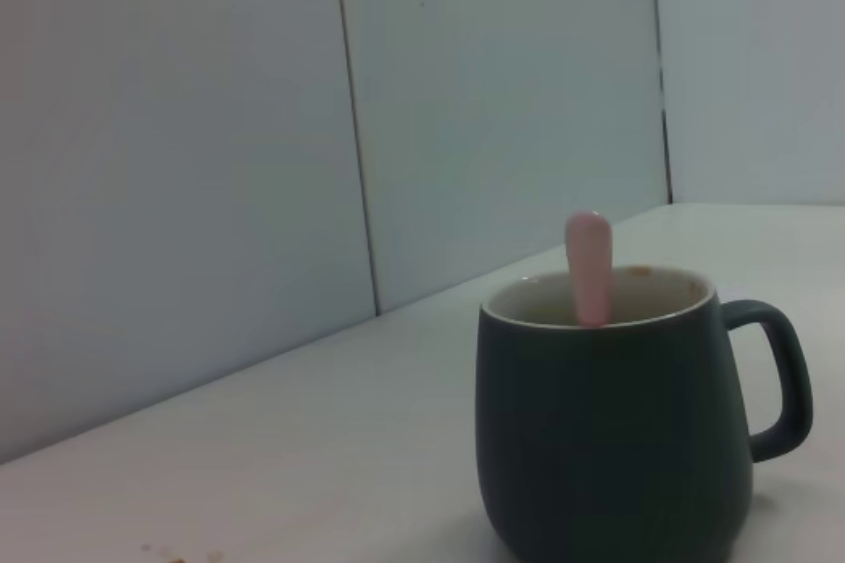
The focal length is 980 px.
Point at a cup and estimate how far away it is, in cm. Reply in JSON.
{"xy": [618, 426], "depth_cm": 29.6}
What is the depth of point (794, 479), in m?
0.37
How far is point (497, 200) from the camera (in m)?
0.75
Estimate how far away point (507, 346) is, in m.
0.31
